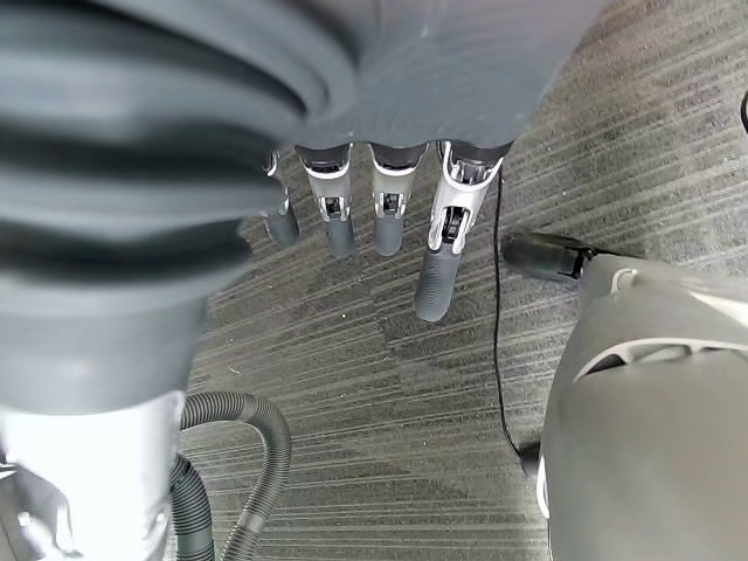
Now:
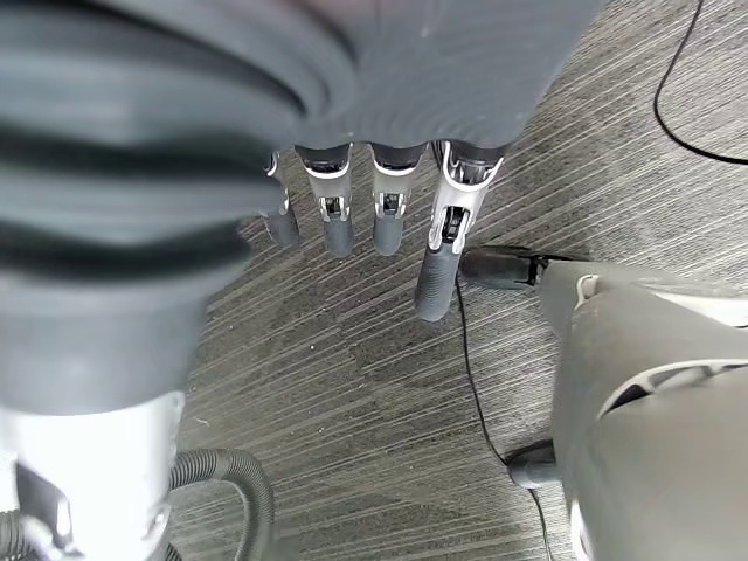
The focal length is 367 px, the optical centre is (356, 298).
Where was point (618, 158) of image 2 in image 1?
[693, 153]
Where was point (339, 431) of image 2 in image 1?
[359, 399]
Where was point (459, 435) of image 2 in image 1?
[477, 420]
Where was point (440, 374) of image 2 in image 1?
[465, 358]
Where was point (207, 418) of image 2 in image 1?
[239, 369]
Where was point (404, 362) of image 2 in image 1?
[432, 342]
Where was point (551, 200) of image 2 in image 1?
[612, 191]
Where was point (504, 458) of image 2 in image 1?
[518, 449]
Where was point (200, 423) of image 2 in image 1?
[233, 372]
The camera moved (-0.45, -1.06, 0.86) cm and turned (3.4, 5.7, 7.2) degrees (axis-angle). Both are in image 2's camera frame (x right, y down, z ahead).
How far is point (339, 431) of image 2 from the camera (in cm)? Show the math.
Match in image 1: (359, 399)
Lens distortion: small
Corrected for the turn = (359, 399) rotated by (-3.4, -5.7, -7.2) degrees = (337, 424)
Shift in y = 424 - 431 = -7 px, too small to triangulate
Depth ≈ 71.4 cm
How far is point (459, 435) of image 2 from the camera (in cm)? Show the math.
Match in image 1: (477, 420)
Lens distortion: small
Corrected for the turn = (477, 420) rotated by (-3.4, -5.7, -7.2) degrees = (455, 427)
Shift in y = 427 - 435 = -8 px, too small to triangulate
Depth ≈ 64.1 cm
